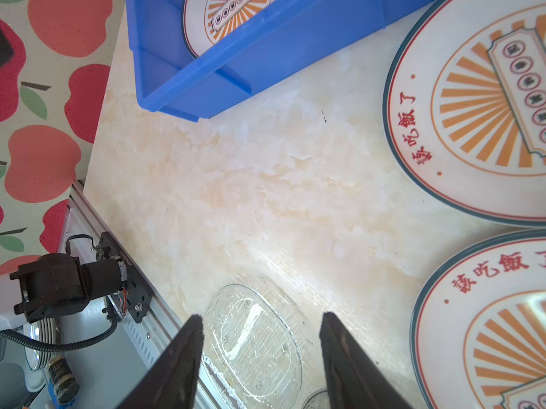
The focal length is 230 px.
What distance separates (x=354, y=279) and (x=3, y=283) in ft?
1.496

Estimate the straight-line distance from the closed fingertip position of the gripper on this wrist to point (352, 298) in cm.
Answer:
17.1

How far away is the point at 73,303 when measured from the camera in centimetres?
34.4

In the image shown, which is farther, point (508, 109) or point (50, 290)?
point (50, 290)

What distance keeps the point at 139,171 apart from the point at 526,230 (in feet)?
1.658

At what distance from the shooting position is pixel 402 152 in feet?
0.656

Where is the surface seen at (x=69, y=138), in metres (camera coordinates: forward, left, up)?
(0.532, 0.502, 0.153)

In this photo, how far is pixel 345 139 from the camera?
23.8cm

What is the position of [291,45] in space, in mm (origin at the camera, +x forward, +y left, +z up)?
(209, -17, 139)

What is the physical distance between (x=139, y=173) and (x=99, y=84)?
0.297 m

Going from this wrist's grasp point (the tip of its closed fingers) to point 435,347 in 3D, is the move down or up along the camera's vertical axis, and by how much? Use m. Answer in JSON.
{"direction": "down", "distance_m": 0.064}

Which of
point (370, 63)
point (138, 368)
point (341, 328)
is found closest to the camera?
point (341, 328)

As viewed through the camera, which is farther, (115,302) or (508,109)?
(115,302)

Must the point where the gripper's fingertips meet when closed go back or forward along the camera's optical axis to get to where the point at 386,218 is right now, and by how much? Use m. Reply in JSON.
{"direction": "forward", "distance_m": 0.125}

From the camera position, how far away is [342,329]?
0.084m

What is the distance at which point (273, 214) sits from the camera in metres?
0.281

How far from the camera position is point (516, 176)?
175mm

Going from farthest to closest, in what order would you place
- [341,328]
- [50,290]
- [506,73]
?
1. [50,290]
2. [506,73]
3. [341,328]

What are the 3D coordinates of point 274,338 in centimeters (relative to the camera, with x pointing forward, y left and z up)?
(28.2, -0.1, -15.1)

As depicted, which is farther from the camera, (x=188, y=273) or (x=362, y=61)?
(x=188, y=273)

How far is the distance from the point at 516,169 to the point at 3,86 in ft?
2.517

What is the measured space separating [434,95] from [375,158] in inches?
2.53

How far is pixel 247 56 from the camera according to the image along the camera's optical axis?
0.210m

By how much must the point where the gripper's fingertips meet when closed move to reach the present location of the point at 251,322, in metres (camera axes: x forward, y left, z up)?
(0.202, 0.022, -0.095)

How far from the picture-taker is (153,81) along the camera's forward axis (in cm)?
26.6

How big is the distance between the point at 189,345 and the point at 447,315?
21.2cm

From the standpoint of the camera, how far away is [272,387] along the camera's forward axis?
28.3 cm
